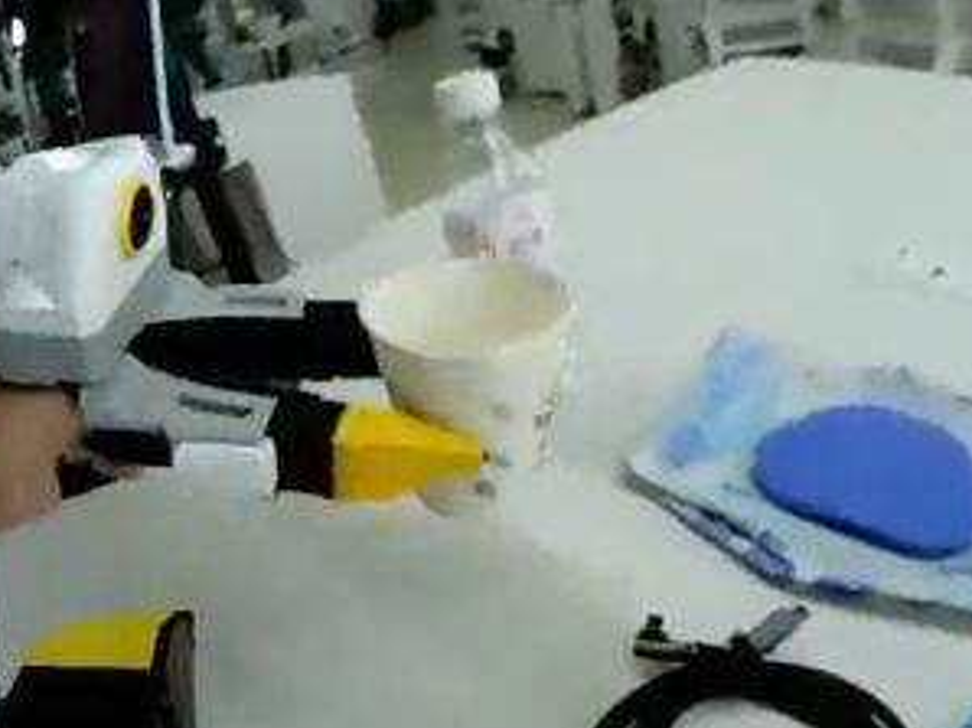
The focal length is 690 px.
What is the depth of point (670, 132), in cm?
78.0
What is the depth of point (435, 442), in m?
0.21
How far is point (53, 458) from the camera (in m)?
0.18
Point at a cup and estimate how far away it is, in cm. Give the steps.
Position in the image: (484, 318)
Edge pixels: (449, 261), (521, 471)
Apparent size = √((521 − 449)² + (471 − 261)²) = 222 px
Real size ≈ 8.2 cm
Distance = focal length × real size / apparent size = 690 × 8.2 / 222 = 25.5 cm
